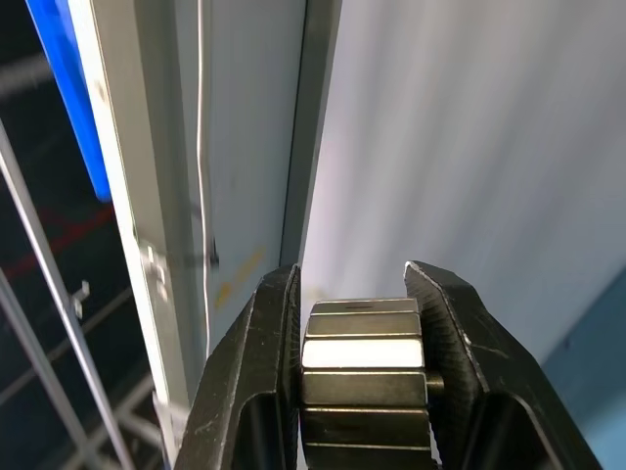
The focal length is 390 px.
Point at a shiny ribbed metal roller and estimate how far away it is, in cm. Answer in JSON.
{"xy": [364, 415], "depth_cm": 7.0}
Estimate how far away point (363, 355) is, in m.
0.073
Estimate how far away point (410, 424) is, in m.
0.068
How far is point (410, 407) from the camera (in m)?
0.068
